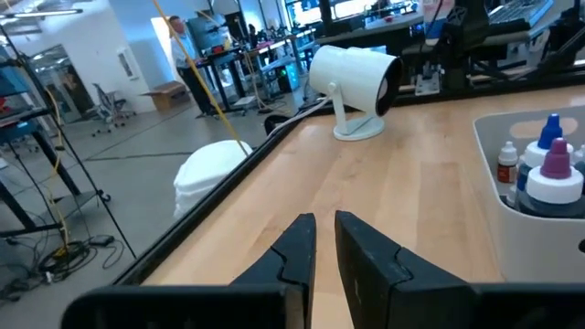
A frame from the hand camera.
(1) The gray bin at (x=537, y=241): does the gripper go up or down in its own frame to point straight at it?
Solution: Down.
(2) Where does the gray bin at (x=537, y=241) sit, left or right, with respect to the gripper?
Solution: Right.
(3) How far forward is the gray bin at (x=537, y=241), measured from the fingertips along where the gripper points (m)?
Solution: 0.074 m.
